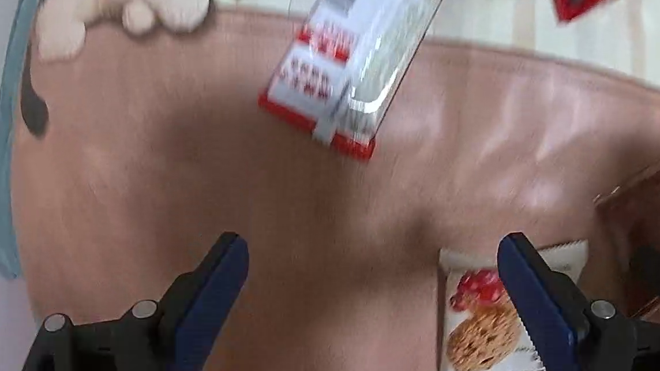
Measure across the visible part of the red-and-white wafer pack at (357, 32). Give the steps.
Physical size ≈ 5.8 cm
Opposite edges: (313, 7), (410, 64)
Apparent size = sqrt((410 - 313)^2 + (64 - 7)^2) = 113 px
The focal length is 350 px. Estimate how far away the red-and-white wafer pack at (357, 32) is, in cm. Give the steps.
Depth = focal length * physical size / apparent size = 350 * 5.8 / 113 = 18.0 cm
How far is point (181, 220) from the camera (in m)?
0.174
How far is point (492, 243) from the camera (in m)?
0.171
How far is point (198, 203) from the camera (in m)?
0.174
